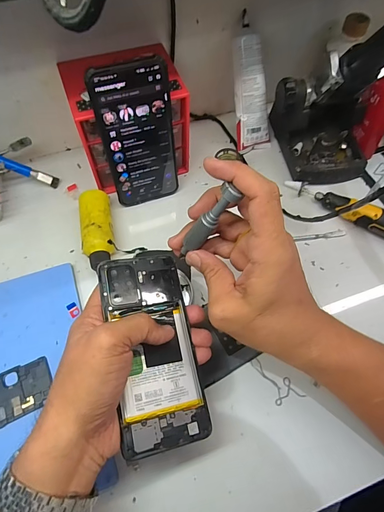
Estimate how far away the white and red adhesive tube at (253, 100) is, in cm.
44.2
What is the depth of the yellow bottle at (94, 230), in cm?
39.0
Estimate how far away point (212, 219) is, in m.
0.26
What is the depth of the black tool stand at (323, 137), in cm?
43.4
